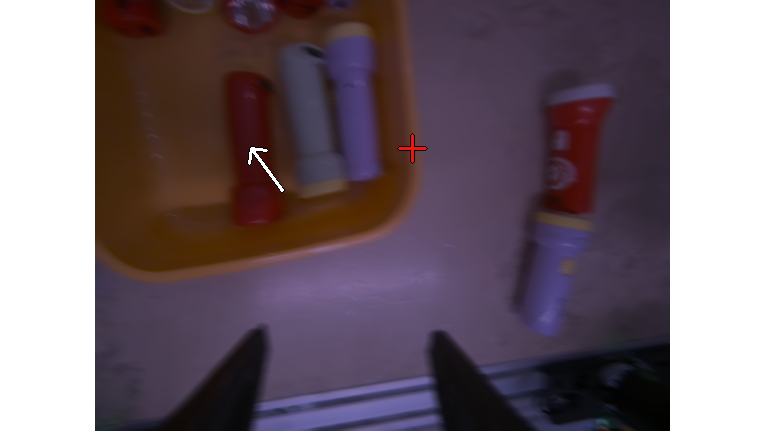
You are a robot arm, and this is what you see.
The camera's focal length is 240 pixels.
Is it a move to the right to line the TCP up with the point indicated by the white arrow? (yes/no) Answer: No
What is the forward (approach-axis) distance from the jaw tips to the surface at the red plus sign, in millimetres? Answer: Something like 126 mm.
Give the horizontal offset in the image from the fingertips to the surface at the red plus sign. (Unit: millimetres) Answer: Estimate: 48 mm right.
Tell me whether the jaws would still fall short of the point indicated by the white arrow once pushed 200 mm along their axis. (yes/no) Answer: No
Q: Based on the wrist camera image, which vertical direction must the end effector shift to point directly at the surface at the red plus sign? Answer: Move the hand up.
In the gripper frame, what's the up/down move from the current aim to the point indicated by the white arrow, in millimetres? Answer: Jog 39 mm up.
